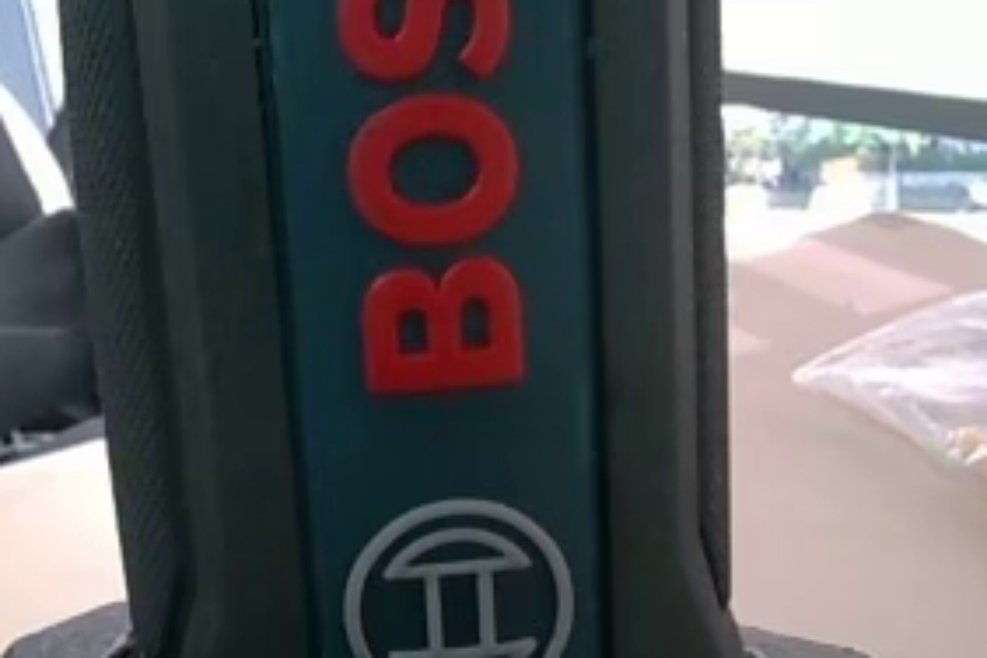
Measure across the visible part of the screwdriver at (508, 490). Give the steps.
True size ~ 3.3 cm
Opposite edges: (119, 507), (727, 481)
Size in pixels = sqrt((727 - 119)**2 + (507 - 481)**2) = 609 px
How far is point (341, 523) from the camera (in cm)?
6.8
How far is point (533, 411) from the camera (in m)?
0.067
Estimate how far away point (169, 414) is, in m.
0.069
